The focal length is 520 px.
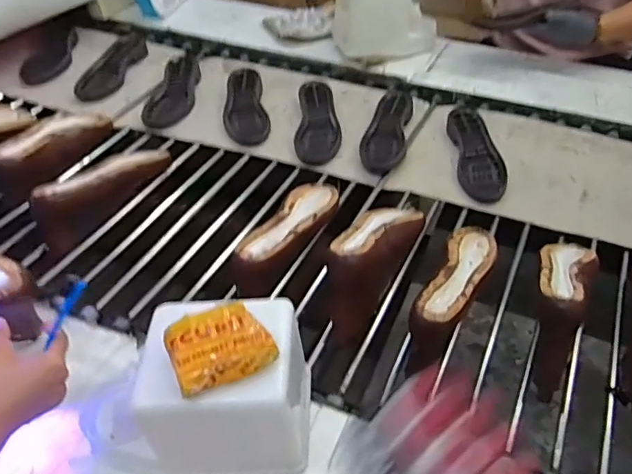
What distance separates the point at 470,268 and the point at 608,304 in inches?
12.58

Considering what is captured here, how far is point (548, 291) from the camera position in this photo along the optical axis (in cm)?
65.6

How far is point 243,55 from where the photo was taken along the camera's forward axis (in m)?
1.410

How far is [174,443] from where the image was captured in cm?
55.7

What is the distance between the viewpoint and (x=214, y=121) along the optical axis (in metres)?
1.187

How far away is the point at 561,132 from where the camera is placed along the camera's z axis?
108.6 centimetres

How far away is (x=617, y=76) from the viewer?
1.247 metres

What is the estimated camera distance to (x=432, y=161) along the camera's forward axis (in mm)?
1069

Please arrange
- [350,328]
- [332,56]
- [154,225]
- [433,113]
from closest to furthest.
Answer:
[350,328]
[154,225]
[433,113]
[332,56]

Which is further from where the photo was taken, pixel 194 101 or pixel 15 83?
pixel 15 83

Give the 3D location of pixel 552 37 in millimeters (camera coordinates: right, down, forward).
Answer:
(572, -483, 1197)

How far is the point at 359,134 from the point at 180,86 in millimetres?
463

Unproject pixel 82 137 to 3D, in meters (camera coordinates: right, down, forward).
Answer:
(-0.465, -0.201, 1.132)

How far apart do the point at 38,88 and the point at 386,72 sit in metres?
0.866

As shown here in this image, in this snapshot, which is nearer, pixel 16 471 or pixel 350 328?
pixel 16 471

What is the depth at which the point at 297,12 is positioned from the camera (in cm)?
147.3

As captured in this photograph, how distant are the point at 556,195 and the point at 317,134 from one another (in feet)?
1.675

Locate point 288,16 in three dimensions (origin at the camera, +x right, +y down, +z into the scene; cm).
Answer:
(-6.8, -60.2, 145.1)

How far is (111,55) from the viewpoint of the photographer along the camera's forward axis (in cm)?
141.4

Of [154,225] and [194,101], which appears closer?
[154,225]

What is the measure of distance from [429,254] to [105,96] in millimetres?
863

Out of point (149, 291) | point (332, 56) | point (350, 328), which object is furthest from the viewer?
point (332, 56)

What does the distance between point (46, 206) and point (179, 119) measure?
39.9 cm
